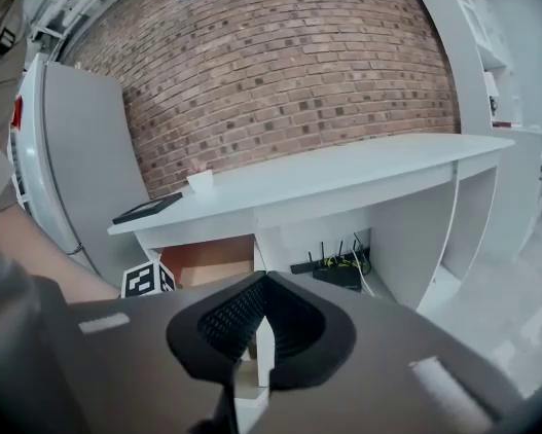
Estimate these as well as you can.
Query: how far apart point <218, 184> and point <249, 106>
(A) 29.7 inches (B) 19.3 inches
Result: B
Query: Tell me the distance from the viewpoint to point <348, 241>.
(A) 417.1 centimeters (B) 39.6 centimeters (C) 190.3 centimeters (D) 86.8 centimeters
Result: D
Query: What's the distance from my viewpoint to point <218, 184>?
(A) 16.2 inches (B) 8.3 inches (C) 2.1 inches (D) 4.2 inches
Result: A
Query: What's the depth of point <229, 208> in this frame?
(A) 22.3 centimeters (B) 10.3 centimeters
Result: A
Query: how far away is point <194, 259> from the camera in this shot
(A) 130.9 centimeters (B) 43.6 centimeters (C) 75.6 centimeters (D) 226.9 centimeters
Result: B
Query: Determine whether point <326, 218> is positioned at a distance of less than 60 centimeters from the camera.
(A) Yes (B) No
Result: B
